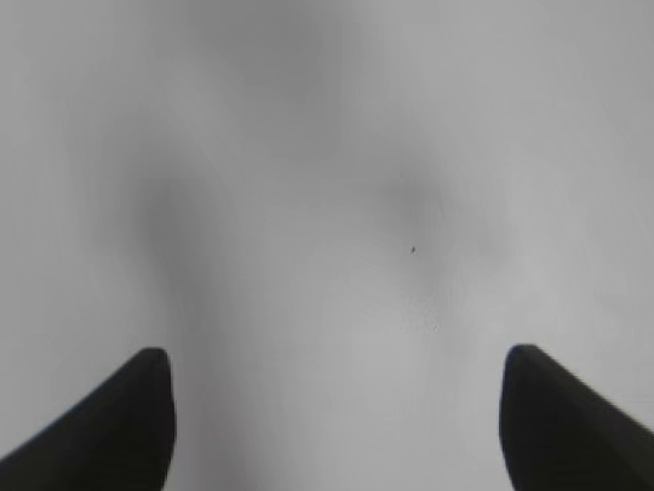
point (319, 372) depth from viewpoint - 24.0 centimeters
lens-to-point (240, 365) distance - 24.6 centimeters
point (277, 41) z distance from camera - 22.8 centimeters
